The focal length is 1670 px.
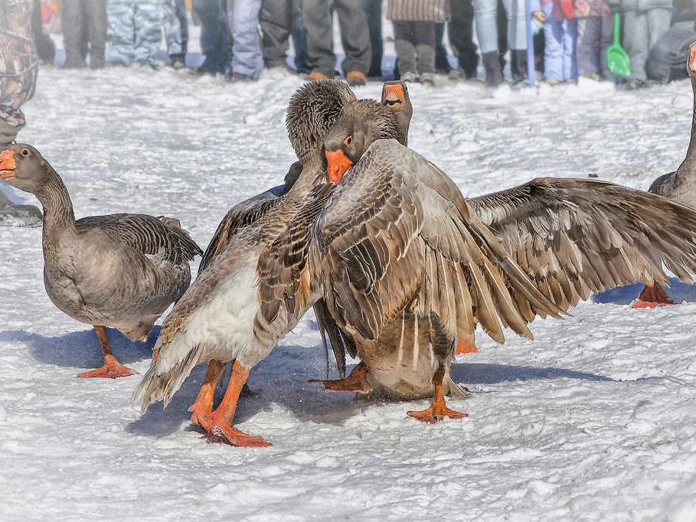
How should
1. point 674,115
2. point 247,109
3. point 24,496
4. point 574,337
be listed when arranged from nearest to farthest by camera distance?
point 24,496 < point 574,337 < point 674,115 < point 247,109

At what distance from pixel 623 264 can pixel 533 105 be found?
13617 millimetres

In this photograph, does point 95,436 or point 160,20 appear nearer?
point 95,436

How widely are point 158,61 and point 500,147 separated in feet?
38.0

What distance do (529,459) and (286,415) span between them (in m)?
1.94

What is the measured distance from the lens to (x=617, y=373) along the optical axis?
351 inches

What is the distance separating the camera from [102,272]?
9.21 metres

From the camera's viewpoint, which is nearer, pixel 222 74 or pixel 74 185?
pixel 74 185

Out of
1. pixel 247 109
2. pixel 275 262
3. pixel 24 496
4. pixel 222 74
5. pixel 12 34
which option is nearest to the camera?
pixel 24 496

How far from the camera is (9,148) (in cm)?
988

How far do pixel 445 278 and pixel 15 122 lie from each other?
28.7 ft

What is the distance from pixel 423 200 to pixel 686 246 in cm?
189

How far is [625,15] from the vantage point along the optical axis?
23.4m

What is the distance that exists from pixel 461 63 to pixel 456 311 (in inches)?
757

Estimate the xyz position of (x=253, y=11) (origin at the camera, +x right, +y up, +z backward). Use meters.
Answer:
(-1.39, 3.69, -24.70)

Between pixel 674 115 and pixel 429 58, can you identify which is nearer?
pixel 674 115

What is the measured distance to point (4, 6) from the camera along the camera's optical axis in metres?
14.3

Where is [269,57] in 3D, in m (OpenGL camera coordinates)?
(-1.22, 3.16, -25.86)

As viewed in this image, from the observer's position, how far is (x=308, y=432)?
7951 mm

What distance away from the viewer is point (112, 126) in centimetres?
2121

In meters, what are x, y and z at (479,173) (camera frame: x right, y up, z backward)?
(1.36, 0.90, -17.17)

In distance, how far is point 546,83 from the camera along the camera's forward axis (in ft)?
77.4

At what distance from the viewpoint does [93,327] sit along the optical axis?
37.9 feet
